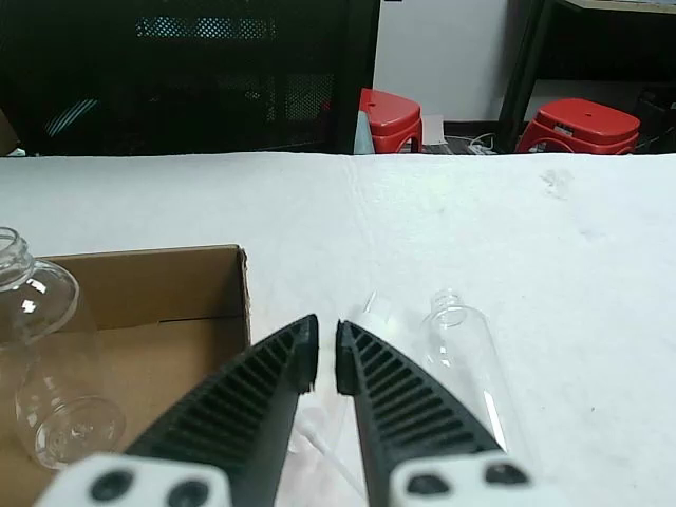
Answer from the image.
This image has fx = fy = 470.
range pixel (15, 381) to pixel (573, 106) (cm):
171.5
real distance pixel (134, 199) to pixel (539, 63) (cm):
194.0
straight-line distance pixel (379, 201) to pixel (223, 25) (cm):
25.8
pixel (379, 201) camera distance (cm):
40.2
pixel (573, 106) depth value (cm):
156.1
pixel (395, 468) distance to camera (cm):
8.0
